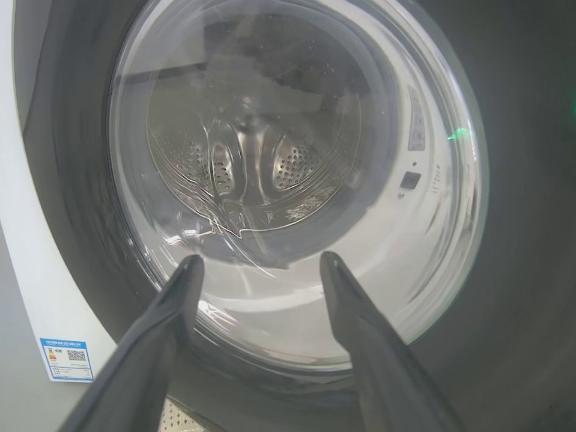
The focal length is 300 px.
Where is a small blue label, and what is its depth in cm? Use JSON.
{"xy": [66, 353], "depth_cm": 44.7}
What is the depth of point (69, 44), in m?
0.23
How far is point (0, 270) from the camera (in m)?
0.69
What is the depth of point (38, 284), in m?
0.37
